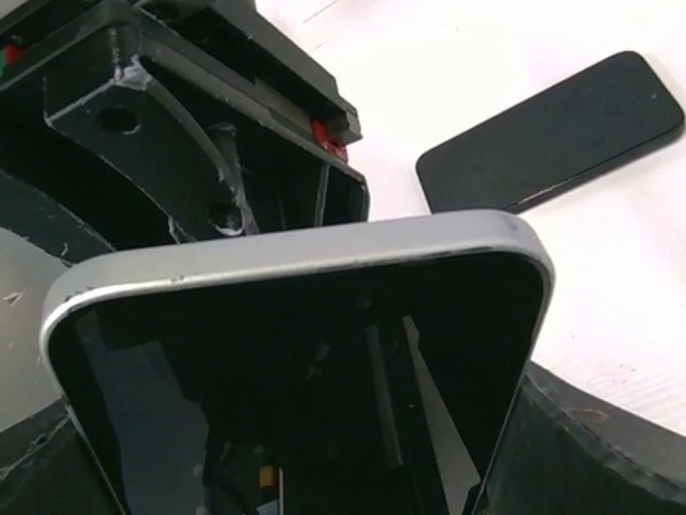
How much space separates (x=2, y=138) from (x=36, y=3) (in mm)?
29

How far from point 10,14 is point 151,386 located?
0.288ft

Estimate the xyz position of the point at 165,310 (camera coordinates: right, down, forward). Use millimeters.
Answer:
(-24, 7, 87)

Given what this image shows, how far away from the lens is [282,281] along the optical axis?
8.7 centimetres

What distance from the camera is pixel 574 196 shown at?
387 millimetres

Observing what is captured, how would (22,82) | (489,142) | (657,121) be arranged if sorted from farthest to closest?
(489,142)
(657,121)
(22,82)

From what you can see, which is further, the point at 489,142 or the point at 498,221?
the point at 489,142

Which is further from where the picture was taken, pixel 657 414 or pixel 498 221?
pixel 657 414

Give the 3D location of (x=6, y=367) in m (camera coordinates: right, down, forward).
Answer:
(-0.288, 0.094, 0.553)

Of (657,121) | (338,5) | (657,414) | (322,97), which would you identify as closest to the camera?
(322,97)

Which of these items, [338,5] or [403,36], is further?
[338,5]

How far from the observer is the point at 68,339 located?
0.283 ft

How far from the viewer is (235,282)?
86mm

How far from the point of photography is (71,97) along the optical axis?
12.5 centimetres

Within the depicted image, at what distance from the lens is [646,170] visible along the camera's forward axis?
375mm

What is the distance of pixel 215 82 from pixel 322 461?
0.08 meters

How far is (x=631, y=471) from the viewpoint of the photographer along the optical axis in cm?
7.3

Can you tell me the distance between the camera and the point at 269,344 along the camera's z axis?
95mm

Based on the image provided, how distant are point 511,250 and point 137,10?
90 millimetres

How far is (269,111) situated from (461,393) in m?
0.09

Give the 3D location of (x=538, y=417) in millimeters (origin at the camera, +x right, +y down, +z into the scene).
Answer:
(29, 24, 101)

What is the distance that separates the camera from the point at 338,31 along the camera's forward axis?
0.57m

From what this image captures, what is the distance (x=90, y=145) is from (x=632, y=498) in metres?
0.12
